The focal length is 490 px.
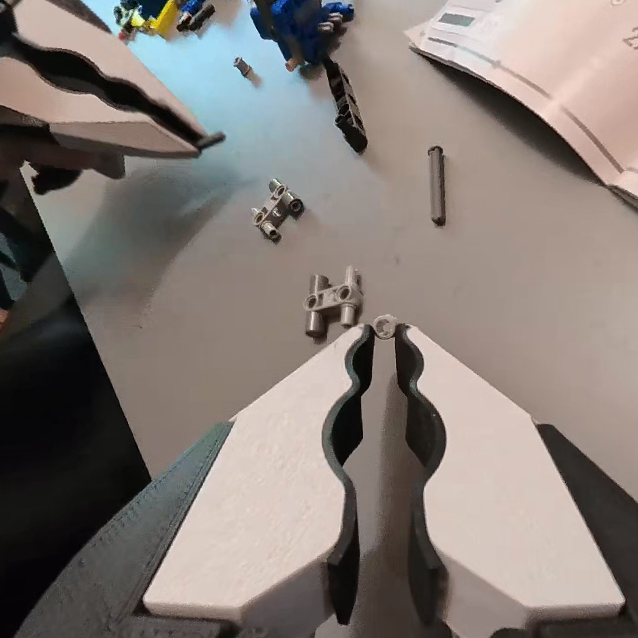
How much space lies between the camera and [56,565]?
0.691ft

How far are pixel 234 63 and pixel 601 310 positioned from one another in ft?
0.90

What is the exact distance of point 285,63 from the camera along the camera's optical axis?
300 millimetres

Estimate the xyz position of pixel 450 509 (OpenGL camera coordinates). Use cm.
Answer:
(2.1, -3.0, -7.2)

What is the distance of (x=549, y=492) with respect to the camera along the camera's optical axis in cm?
7.2

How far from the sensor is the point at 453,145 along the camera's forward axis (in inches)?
7.39

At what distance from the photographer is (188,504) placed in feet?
0.26

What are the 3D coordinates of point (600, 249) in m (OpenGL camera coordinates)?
(0.081, 0.020, -0.134)

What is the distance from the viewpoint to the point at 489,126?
7.07 inches

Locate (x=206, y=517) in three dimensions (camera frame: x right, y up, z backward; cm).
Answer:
(-1.7, -3.1, -7.5)

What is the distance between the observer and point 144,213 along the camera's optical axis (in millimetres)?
347

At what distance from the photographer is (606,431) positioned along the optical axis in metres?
0.11

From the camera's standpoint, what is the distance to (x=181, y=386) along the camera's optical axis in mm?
244
